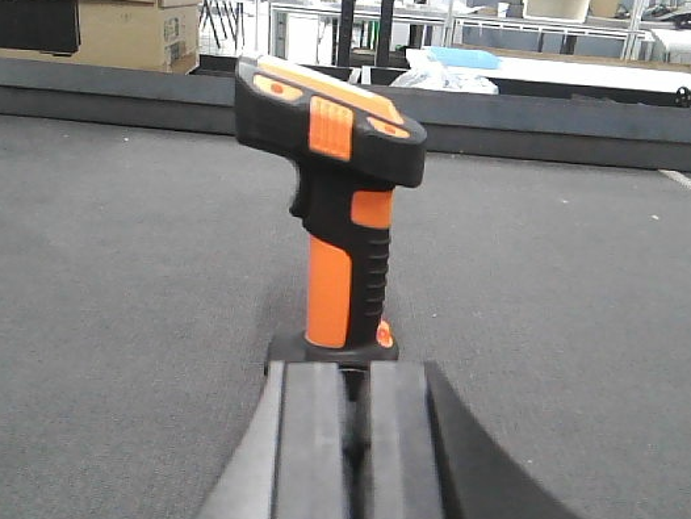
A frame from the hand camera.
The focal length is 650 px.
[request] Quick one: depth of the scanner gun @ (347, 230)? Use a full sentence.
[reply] The distance between the lens and the scanner gun @ (347, 230) is 0.351 meters.
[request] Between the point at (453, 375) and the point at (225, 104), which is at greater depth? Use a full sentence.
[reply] Of the pair the point at (453, 375) and the point at (225, 104), the one farther out is the point at (225, 104).
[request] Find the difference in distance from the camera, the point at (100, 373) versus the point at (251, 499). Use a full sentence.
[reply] The difference in camera distance, the point at (100, 373) minus the point at (251, 499), is 0.312 meters.
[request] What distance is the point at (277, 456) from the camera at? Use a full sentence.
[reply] The range from the camera to the point at (277, 456) is 0.090 meters.
